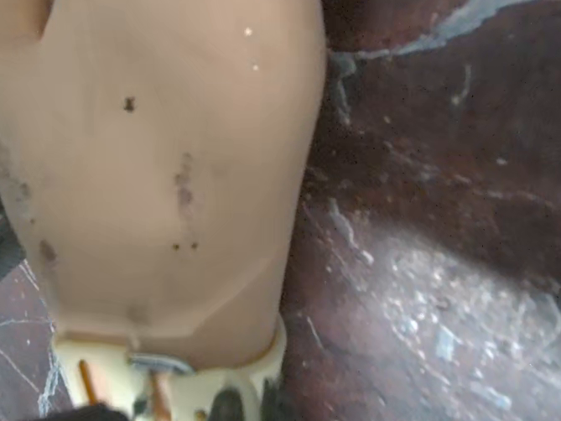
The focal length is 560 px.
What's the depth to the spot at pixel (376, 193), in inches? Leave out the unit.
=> 4.9
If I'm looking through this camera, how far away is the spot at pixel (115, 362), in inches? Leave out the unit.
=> 4.6
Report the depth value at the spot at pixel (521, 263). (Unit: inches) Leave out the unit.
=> 4.5
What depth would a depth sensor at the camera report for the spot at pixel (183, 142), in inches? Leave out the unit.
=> 4.0
